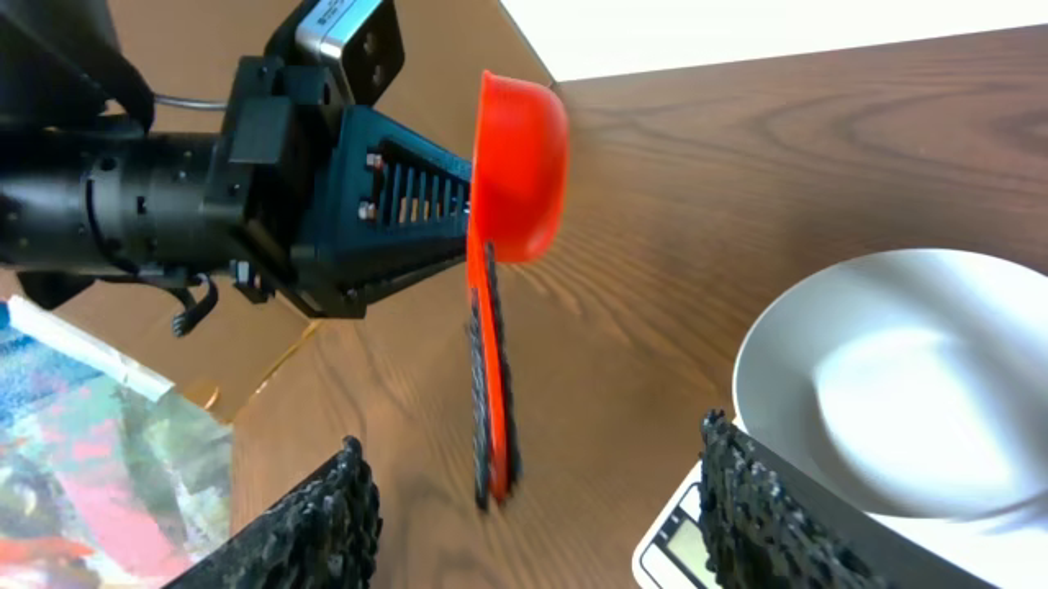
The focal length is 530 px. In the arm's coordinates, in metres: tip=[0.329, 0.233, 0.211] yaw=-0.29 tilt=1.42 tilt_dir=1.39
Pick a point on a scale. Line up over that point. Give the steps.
Scale: at (672, 557)
Going straight down, the gripper lands at: (518, 486)
Gap right in the picture ~ -0.042 m, after correcting for the viewing angle (in raw pixels, the point is right of the landing spot)
Gap up in the picture ~ 0.087 m, after correcting for the viewing angle (in raw pixels, the point is below the landing spot)
Picture right, in the arm's axes = (cos(yaw), sin(yaw)) = (cos(-0.29), sin(-0.29)) = (0.958, -0.286)
Picture up, in the arm's axes = (-sin(yaw), cos(yaw)) = (0.286, 0.958)
Move = gap right * picture right + gap up * picture up = -0.042 * (0.958, -0.286) + 0.087 * (0.286, 0.958) = (-0.015, 0.095) m
Target = tip + move = (0.329, 0.233) + (-0.015, 0.095) = (0.314, 0.328) m
Distance to move = sqrt((-0.015)**2 + 0.095**2) = 0.096 m
Lined up before moving (within 0.02 m)? 0.096 >= 0.02, so no
